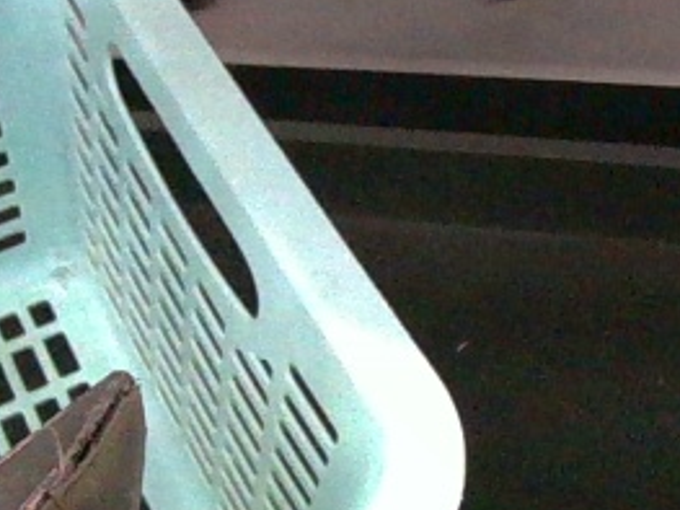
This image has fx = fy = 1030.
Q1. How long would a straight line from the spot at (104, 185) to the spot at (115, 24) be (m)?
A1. 0.090

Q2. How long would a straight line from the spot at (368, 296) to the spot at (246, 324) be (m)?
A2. 0.058

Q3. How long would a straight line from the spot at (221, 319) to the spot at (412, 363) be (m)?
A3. 0.094

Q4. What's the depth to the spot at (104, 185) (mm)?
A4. 390

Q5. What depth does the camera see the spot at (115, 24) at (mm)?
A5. 313

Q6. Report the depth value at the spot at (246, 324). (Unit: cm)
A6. 29.2

